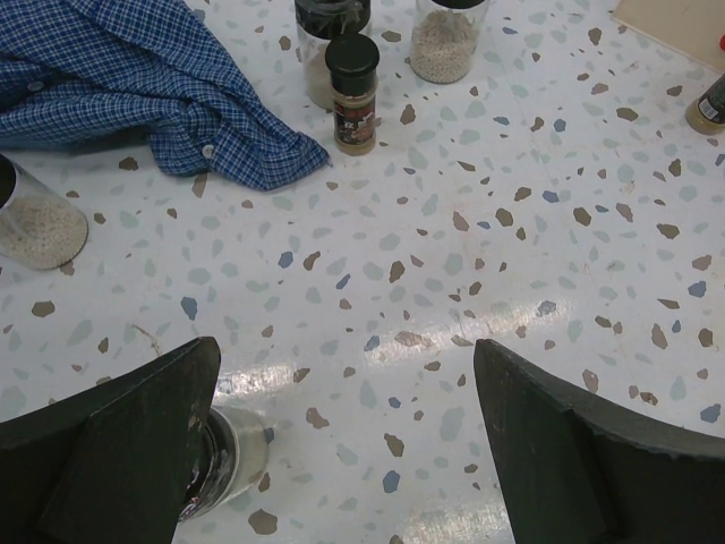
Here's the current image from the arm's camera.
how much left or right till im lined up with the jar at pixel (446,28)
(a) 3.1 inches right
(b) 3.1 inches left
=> a
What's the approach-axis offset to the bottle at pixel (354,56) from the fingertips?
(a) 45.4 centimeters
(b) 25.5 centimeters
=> b
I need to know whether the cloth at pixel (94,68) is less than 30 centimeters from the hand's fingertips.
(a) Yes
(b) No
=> b
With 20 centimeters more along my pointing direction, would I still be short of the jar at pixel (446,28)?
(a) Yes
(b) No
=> a
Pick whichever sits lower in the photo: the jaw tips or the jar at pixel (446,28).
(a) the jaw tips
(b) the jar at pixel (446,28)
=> a
